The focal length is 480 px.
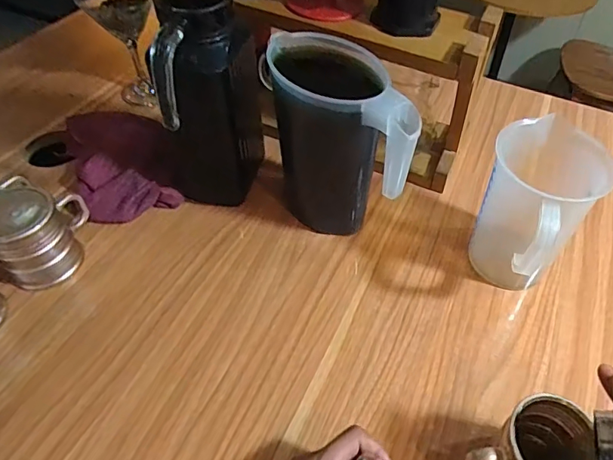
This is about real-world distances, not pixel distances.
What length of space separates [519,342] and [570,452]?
141 millimetres

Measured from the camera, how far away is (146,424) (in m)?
0.470

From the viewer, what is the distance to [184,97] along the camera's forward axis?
0.539 meters

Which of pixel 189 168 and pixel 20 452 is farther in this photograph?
pixel 189 168

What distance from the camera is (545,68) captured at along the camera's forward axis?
2302 mm

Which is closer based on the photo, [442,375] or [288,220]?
[442,375]

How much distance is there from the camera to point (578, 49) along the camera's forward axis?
208.0 cm

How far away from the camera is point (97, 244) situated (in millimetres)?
609

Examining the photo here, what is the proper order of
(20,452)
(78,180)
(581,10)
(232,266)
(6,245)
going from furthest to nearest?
(581,10) > (78,180) > (232,266) > (6,245) > (20,452)

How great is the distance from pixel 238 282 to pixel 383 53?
0.310 metres

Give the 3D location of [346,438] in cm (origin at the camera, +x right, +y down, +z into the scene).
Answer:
(3.2, 16.1, 38.3)

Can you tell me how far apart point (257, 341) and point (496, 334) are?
257 millimetres

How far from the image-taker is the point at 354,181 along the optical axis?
54.2 centimetres

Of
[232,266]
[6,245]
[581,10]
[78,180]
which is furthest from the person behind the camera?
[581,10]

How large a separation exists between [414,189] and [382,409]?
30.5cm

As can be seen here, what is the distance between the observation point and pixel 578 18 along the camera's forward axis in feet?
6.979

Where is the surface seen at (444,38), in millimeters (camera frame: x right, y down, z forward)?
(162, -225, 540)

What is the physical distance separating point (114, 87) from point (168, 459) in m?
0.603

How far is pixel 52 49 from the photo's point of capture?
36.75 inches

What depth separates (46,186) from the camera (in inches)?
25.36

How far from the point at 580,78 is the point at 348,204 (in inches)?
82.53

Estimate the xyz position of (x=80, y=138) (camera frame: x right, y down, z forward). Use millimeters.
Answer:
(-318, -132, 721)

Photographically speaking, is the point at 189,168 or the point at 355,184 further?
the point at 189,168
